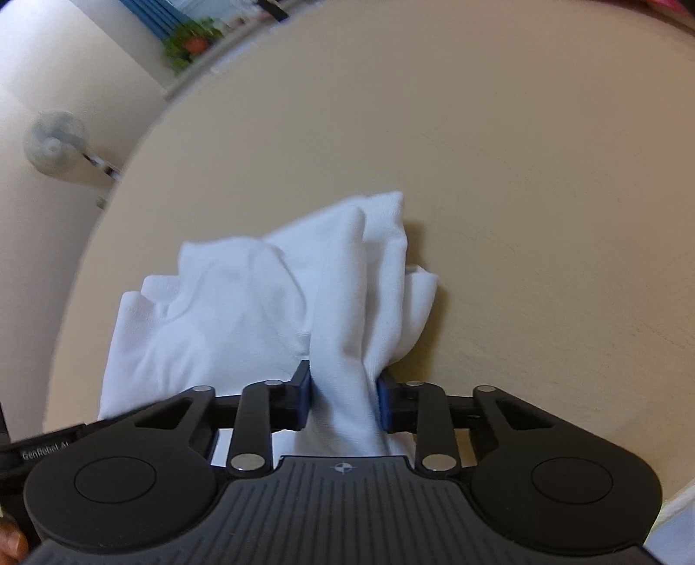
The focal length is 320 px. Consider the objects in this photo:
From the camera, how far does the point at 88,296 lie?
55.8 centimetres

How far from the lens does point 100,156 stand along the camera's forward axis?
1.577 m

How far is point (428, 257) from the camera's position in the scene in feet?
0.698

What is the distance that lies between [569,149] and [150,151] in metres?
1.128

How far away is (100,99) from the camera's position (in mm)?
1330

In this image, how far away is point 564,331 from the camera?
0.492 ft

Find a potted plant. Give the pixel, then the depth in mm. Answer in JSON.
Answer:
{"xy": [190, 41], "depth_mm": 1507}

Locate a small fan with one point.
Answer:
(54, 144)

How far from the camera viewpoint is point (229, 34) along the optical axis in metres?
1.474

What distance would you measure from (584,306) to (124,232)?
30.65 inches

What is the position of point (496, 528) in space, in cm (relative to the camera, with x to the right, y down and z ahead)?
(2.5, 3.9, 3.9)

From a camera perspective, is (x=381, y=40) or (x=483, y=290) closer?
(x=483, y=290)

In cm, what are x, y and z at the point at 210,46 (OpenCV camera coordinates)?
(-92.1, -166.0, 158.9)

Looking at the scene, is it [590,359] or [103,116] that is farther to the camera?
[103,116]

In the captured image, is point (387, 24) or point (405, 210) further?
point (387, 24)

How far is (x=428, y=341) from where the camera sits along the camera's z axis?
18.7cm

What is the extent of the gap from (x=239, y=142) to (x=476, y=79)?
0.365 meters

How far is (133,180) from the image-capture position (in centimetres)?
80.5

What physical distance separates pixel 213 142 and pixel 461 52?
0.458 metres
